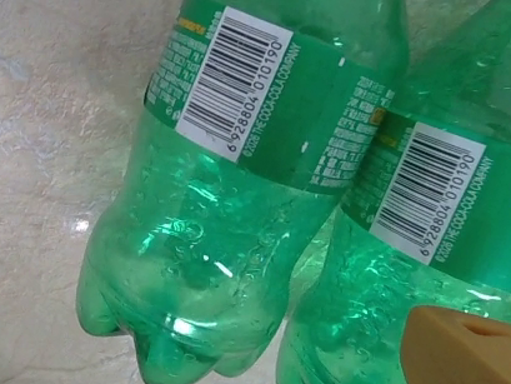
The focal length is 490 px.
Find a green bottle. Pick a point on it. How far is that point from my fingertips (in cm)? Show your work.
Where the fingertips would meet: pixel (187, 332), depth ~ 9.4 cm
Green bottle: pixel (284, 60), depth ~ 10.6 cm
Ahead = object depth - fingertip depth = 10.6 - 9.4 = 1.2 cm
Right of the fingertips ~ 2.1 cm
Down from the fingertips ~ -5.5 cm
Distance = sqrt(ahead**2 + right**2 + down**2) = sqrt(1.2**2 + 2.1**2 + (-5.5)**2) = 6.0 cm
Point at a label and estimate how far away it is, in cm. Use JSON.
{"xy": [270, 98], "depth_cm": 10.7}
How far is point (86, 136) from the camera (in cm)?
17.6
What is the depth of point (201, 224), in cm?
12.0
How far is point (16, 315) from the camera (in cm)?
19.4
